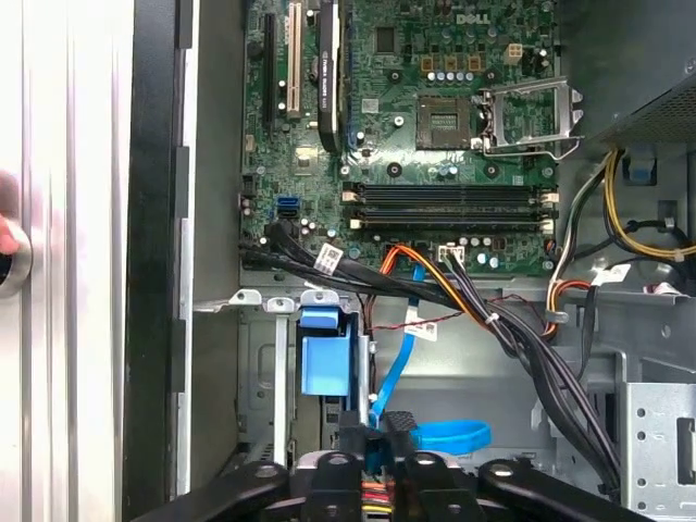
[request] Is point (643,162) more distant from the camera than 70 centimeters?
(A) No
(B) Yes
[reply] (A) No
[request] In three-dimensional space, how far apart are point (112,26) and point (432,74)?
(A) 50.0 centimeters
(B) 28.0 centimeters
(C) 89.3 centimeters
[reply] (B) 28.0 centimeters
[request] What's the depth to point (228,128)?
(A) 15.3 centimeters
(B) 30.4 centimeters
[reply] (B) 30.4 centimeters
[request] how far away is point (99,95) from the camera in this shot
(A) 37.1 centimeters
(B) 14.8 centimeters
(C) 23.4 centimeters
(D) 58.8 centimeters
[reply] (A) 37.1 centimeters
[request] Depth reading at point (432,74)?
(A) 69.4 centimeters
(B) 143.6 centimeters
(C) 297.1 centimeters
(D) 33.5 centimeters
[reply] (D) 33.5 centimeters
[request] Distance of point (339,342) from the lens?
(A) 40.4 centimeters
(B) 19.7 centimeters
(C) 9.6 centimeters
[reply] (B) 19.7 centimeters
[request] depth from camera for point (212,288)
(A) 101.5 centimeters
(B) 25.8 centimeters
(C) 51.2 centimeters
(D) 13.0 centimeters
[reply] (B) 25.8 centimeters
